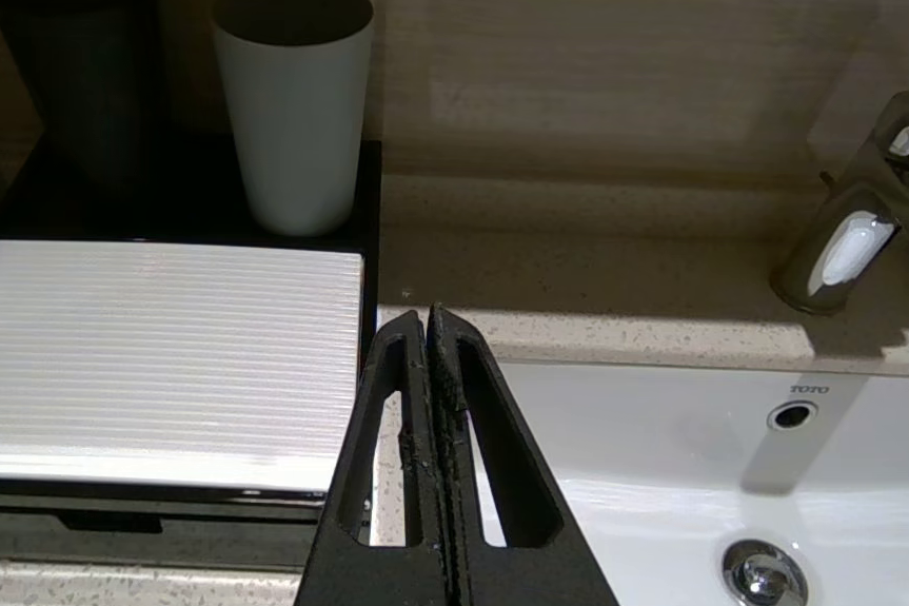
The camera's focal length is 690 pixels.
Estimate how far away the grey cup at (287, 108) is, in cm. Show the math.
Actual size ≈ 6.6 cm
Endpoints: (228, 108), (363, 108)
Apparent size = 363 - 228 = 135 px
Depth = focal length × actual size / apparent size = 690 × 6.6 / 135 = 33.7 cm
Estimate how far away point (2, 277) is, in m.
0.343
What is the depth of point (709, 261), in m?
0.461
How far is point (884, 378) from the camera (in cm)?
42.4
